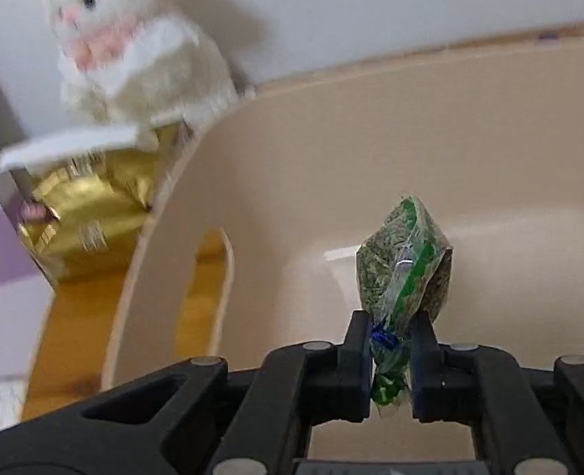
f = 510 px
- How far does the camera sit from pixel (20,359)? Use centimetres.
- 64.2 centimetres
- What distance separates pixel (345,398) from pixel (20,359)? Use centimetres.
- 68.6 centimetres
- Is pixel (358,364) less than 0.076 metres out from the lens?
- No
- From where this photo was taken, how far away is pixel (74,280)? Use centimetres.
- 38.5 centimetres
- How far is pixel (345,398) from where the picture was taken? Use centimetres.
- 10.1 centimetres
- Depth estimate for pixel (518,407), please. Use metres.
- 0.074 metres
